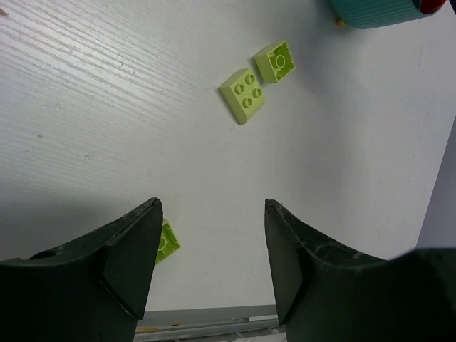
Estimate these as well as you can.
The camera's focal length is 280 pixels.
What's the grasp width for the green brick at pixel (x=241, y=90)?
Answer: roughly 3.8 cm
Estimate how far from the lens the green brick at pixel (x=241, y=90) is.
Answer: roughly 26.9 cm
